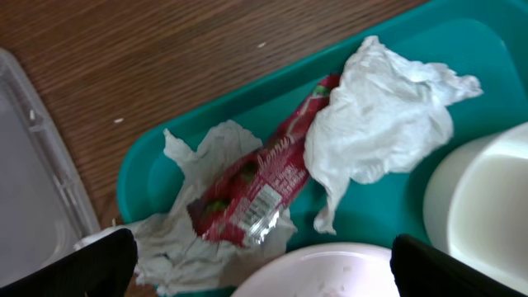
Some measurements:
Should the gripper move to the right or to the left in order to line up with the teal tray near (x=462, y=33)?
A) left
B) right
Answer: B)
To reach the red wrapper near (x=263, y=189), which way would the teal tray near (x=462, y=33) need to slide across the image, right or left?
A) left
B) right
Answer: A)
To put the teal tray near (x=462, y=33) at the red wrapper near (x=263, y=189), which way in the frame must it move? Select up or down.
A) down
B) up
Answer: A)
